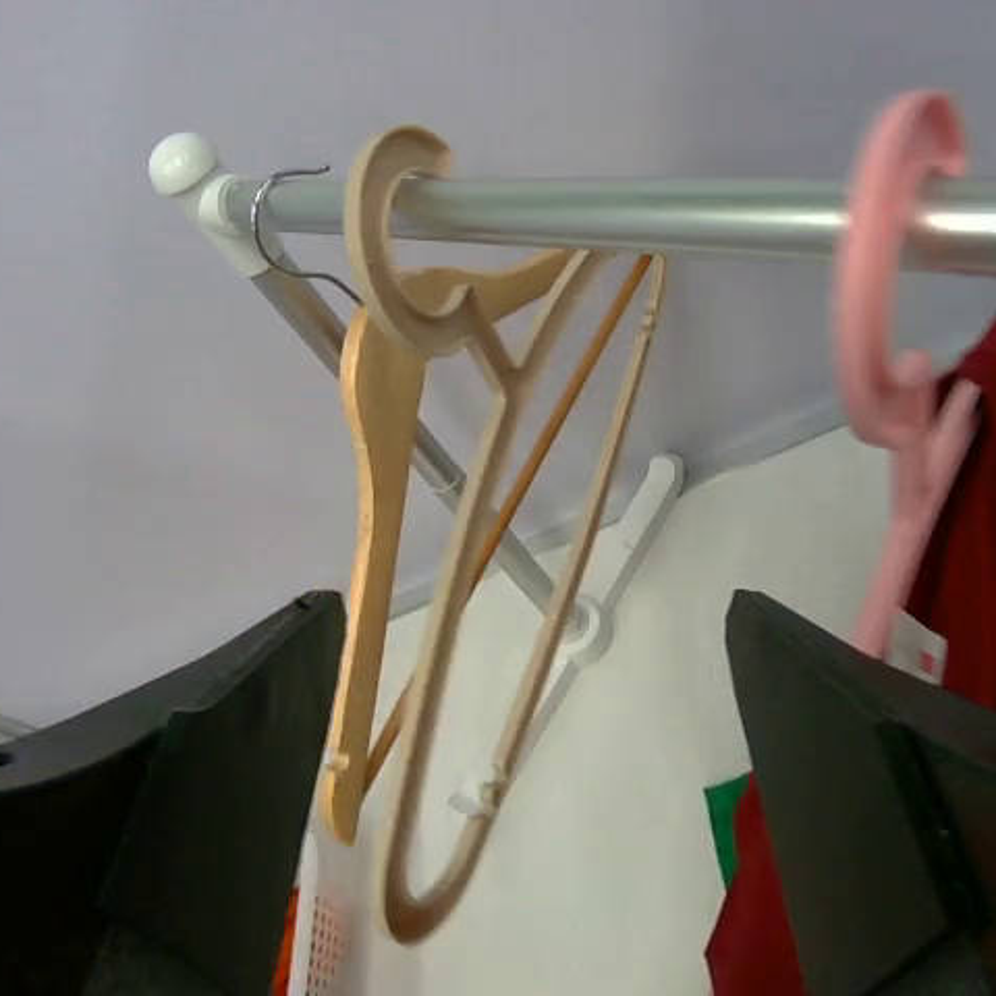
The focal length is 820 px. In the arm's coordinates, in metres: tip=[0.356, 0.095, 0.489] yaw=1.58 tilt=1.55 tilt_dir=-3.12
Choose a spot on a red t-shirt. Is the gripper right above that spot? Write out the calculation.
Red t-shirt: at (986, 579)
Spot straight below the gripper: (888, 986)
Error right in the picture: about 0.093 m
Error up in the picture: about 0.074 m
Picture right, in the arm's axes = (cos(yaw), sin(yaw)) = (cos(1.58), sin(1.58)) = (-0.009, 1.000)
Picture up, in the arm's axes = (-sin(yaw), cos(yaw)) = (-1.000, -0.009)
Move = error right * picture right + error up * picture up = 0.093 * (-0.009, 1.000) + 0.074 * (-1.000, -0.009) = (-0.075, 0.092) m
Goal = tip + move = (0.356, 0.095) + (-0.075, 0.092) = (0.281, 0.187) m
Distance to move = sqrt((-0.075)^2 + 0.092^2) = 0.119 m
Lined up (within 0.02 m)? 0.119 >= 0.02, so no
